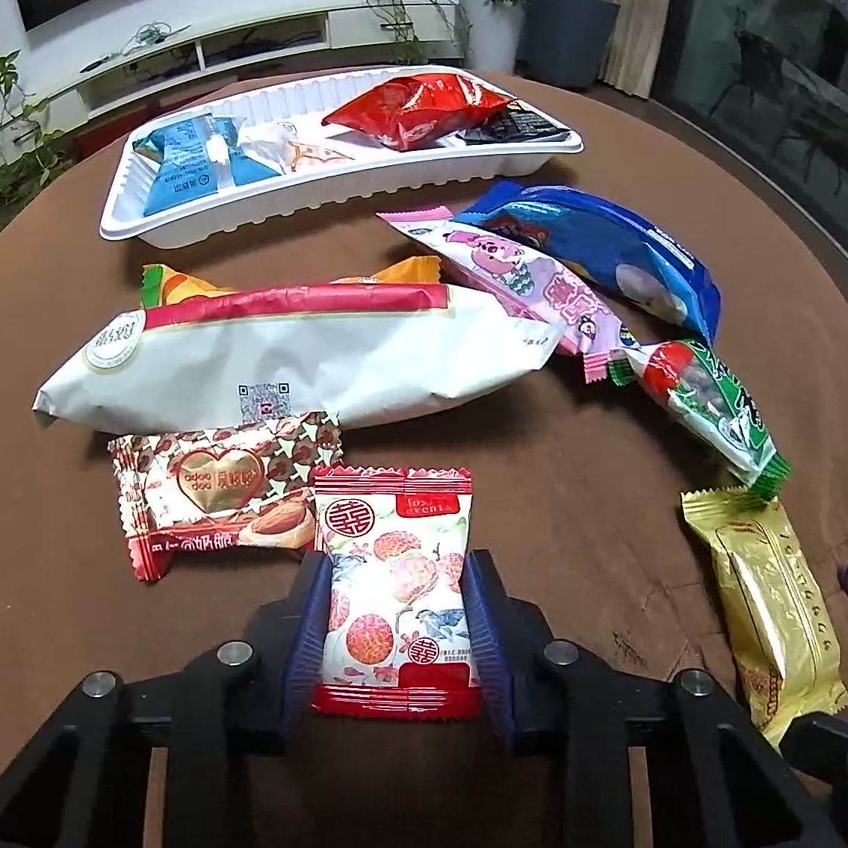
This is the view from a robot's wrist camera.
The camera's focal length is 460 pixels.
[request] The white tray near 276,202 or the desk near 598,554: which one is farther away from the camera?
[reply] white tray
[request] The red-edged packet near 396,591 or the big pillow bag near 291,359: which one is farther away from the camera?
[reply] big pillow bag
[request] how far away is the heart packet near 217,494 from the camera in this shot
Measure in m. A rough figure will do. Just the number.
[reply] 0.13
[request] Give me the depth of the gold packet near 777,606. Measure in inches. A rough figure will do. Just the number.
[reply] 4
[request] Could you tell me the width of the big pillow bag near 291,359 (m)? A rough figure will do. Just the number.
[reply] 0.04
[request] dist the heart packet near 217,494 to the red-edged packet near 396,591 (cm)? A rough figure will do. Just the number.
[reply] 6
